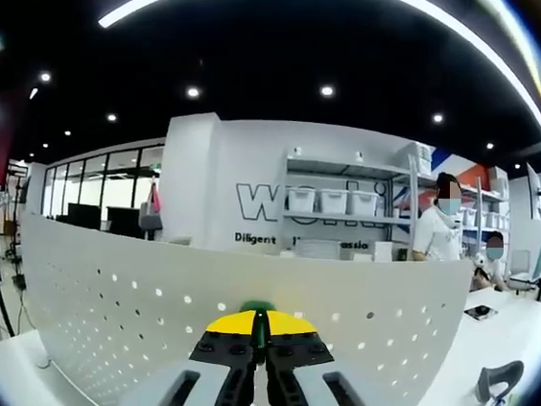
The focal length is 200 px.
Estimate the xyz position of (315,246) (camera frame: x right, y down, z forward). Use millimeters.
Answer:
(455, 433, 1993)

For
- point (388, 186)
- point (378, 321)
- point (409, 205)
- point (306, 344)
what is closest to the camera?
point (306, 344)

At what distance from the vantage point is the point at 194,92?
2.061m

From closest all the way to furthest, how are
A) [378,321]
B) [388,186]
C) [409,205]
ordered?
[378,321] → [409,205] → [388,186]

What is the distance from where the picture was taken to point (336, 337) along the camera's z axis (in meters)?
0.112

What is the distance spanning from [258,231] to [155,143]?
2617 mm

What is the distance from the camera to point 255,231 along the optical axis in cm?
256.7

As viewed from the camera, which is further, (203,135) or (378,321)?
(203,135)

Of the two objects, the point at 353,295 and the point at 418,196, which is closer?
the point at 353,295

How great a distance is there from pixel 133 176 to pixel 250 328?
413.2cm

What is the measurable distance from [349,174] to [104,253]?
257.8 cm

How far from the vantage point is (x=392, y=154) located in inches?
101.62

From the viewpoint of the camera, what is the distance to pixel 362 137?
2.635 metres

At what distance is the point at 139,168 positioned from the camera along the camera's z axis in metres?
3.239

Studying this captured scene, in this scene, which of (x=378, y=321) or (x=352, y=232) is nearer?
(x=378, y=321)

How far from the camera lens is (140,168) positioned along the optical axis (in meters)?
3.237

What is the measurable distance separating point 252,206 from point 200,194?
678 millimetres

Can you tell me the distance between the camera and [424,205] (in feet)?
7.770

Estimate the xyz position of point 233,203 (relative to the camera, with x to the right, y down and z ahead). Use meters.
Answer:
(-0.481, -0.002, 2.623)

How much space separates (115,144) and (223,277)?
481.7cm

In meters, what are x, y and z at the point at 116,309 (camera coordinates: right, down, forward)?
(-0.141, 0.095, 0.126)

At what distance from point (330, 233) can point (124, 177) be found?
387.2 cm

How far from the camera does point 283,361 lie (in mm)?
60
